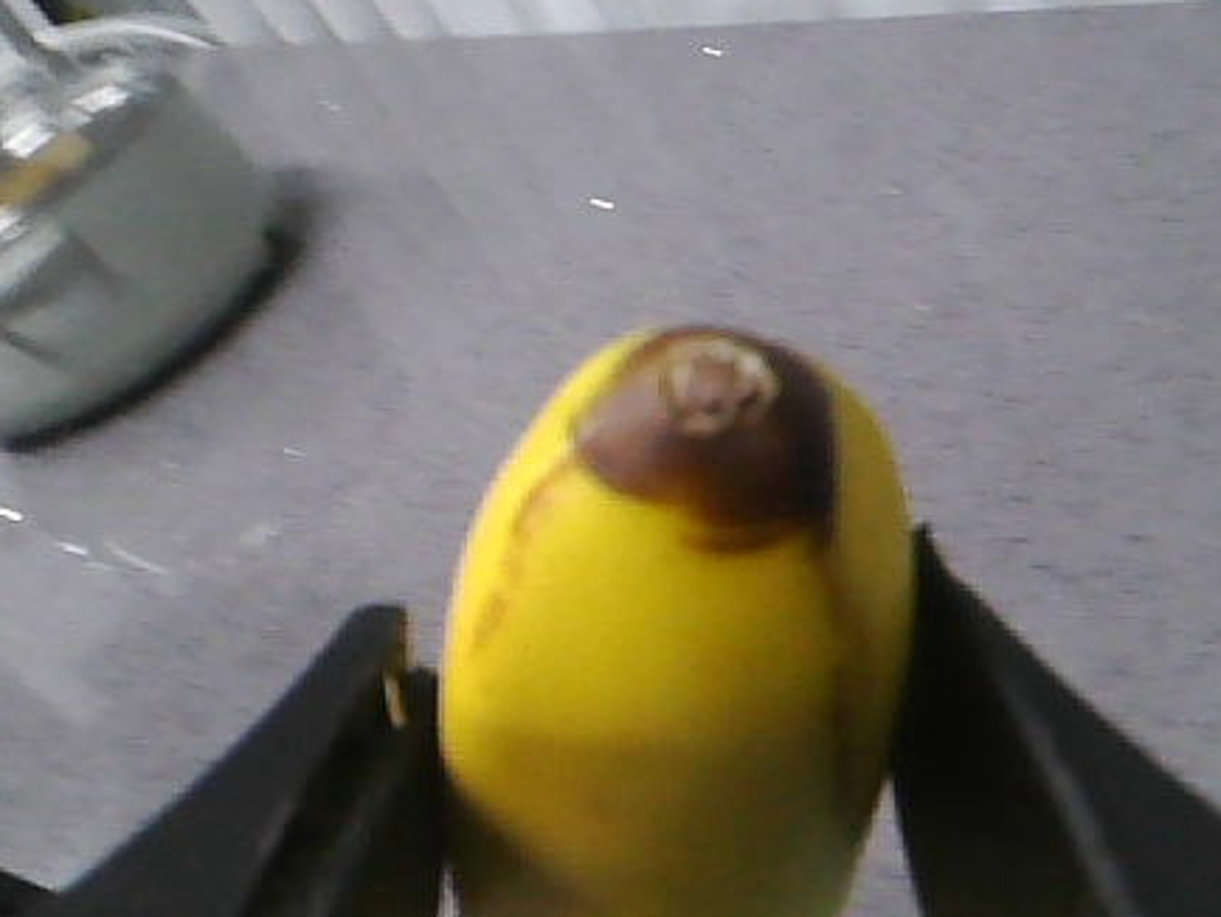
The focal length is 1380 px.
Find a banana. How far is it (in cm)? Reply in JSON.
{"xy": [673, 676], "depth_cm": 8.5}
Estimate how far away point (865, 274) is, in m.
0.599
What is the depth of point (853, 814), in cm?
7.9
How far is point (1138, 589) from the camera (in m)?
0.414
